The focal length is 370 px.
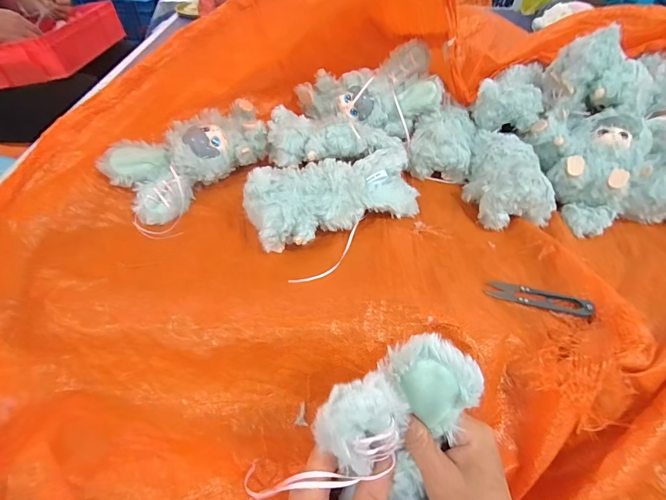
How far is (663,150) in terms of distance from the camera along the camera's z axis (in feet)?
1.579

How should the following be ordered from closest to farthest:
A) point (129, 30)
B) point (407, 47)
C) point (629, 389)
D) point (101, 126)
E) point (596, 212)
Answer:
point (629, 389) < point (101, 126) < point (596, 212) < point (407, 47) < point (129, 30)

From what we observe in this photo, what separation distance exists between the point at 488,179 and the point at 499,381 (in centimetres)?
24.7

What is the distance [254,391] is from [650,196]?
541mm

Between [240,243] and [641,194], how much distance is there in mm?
520

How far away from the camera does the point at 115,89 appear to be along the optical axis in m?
0.412

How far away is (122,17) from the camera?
1.314m

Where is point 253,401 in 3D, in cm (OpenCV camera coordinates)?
(-8.1, 15.4, 37.6)

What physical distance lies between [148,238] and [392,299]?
0.979 feet

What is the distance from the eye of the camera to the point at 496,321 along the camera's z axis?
38.5 centimetres

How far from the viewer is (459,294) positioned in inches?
15.71

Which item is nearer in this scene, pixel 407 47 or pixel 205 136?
pixel 205 136

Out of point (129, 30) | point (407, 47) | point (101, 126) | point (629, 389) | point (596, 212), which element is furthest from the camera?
point (129, 30)

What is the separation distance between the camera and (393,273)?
1.333ft

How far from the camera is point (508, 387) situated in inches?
14.21

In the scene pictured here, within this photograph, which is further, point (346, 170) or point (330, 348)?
point (346, 170)

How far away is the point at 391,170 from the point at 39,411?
0.446 metres

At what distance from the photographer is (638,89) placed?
505 millimetres

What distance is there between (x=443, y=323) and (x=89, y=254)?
1.282 ft

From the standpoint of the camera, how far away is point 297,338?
362mm

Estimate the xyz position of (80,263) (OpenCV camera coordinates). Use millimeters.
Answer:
(-277, 15, 406)

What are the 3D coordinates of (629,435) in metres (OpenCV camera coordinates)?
(0.259, 0.162, 0.324)

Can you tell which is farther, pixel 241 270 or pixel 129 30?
pixel 129 30
